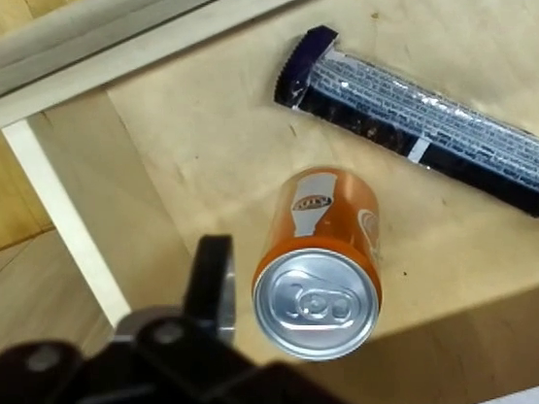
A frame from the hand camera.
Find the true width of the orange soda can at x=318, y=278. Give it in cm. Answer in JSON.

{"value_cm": 4.9}

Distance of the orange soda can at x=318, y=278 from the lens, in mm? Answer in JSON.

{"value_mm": 297}

